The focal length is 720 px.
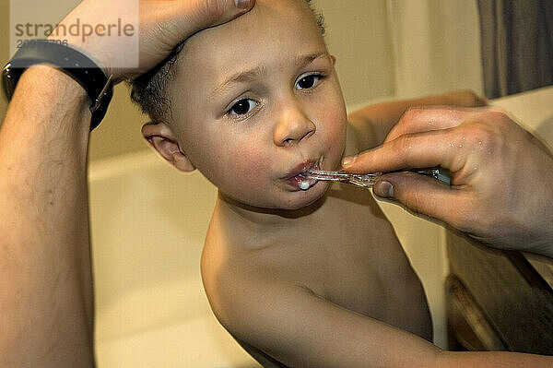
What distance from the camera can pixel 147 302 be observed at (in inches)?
51.2

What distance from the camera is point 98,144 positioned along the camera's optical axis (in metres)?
1.28

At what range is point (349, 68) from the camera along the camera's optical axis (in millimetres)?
1349

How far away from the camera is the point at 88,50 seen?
588 mm

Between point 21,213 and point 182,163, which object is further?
point 182,163

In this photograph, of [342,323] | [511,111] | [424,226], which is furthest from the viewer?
[424,226]

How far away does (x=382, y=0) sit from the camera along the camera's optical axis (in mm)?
1312

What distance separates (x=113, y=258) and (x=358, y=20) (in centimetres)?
63

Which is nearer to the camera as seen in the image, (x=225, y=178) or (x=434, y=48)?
(x=225, y=178)

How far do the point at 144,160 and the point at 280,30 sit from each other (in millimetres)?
745

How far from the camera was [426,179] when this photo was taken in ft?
1.92

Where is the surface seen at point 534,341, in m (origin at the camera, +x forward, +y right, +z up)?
(0.78, 0.28, -0.17)

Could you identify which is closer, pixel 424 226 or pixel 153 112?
pixel 153 112

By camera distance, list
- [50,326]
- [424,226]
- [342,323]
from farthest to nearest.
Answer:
[424,226]
[342,323]
[50,326]

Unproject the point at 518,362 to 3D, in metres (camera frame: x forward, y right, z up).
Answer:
(0.60, 0.20, -0.15)

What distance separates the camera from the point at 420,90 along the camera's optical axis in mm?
1295

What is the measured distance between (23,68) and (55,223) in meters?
0.14

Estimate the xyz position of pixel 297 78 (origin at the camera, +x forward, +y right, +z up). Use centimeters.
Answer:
(63, 2, 9)

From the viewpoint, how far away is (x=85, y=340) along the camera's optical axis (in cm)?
58

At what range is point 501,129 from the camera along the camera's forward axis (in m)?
0.55

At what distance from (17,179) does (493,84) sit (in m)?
0.67

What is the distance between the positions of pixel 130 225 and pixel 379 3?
2.01 ft

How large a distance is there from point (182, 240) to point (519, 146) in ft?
2.87
